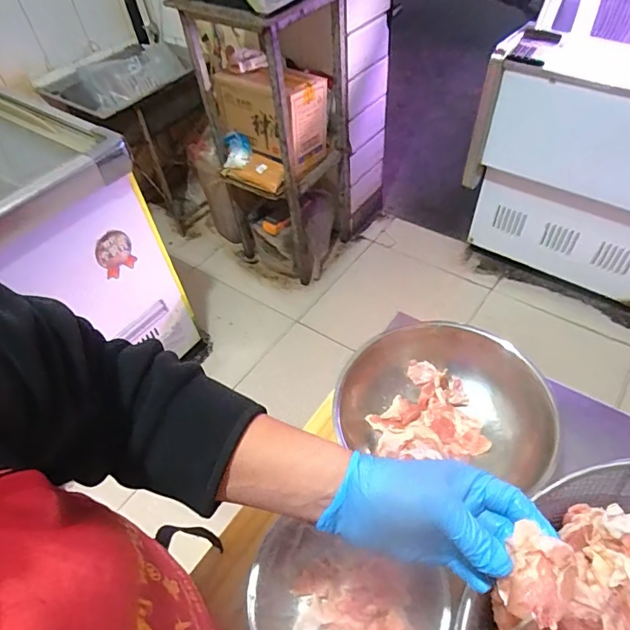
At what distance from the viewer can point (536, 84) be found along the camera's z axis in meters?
1.453

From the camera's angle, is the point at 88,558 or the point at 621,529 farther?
the point at 621,529

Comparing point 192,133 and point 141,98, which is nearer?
point 141,98

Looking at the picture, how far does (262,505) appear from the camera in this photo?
13.45 inches

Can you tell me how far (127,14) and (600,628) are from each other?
7.499 ft

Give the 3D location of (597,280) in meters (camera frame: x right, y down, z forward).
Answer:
(1.086, -0.124, 1.712)

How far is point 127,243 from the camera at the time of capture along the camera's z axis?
1306mm

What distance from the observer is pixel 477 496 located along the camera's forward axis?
1.059 feet

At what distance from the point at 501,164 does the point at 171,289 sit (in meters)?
1.243

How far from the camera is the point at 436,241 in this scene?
2047 millimetres

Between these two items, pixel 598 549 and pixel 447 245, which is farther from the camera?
pixel 447 245

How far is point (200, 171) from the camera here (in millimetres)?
1914

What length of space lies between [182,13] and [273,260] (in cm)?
85.2

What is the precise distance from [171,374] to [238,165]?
1464 mm

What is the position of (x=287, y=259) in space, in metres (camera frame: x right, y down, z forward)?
(-0.103, -0.214, 1.866)

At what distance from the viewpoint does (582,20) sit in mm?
1996

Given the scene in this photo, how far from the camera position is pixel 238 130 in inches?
66.39

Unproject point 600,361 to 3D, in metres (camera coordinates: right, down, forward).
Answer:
(1.080, 0.182, 1.661)

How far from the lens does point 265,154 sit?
5.460ft

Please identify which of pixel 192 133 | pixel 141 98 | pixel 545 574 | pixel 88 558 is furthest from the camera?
pixel 192 133

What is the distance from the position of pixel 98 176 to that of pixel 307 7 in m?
0.768

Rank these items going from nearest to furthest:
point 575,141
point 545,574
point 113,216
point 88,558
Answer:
point 88,558 < point 545,574 < point 113,216 < point 575,141

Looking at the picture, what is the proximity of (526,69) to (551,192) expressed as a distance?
44.5 cm
